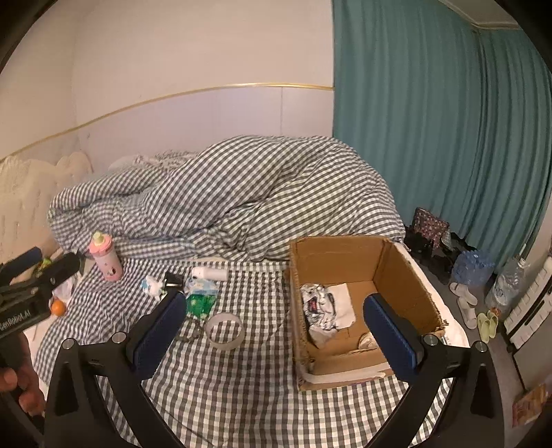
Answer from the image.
The point at (213, 316) or the point at (297, 156), which one's closer? Return JSON. -> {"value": "point at (213, 316)"}
In terms of distance to the camera, which is greater: the point at (351, 295) or the point at (389, 137)? Return JSON. -> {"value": "point at (389, 137)"}
Which one's further back, the point at (142, 120) or the point at (382, 228)? Return JSON. -> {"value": "point at (142, 120)"}
Work out how far the point at (399, 335) is from the camera's viewpoint. Use centimetres. Return JSON. -> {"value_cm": 6.9}
Can you measure the point at (297, 156) to the point at (351, 295)? Use centimetres. Return JSON. -> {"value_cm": 40.6}
How far from the point at (399, 335) is the point at (389, 137)? Use centimetres. Return JSON. -> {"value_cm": 163.9}
How much is the distance from the point at (213, 316) to the point at (142, 120)? Use centimetres. Return JSON. -> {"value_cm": 145.6}
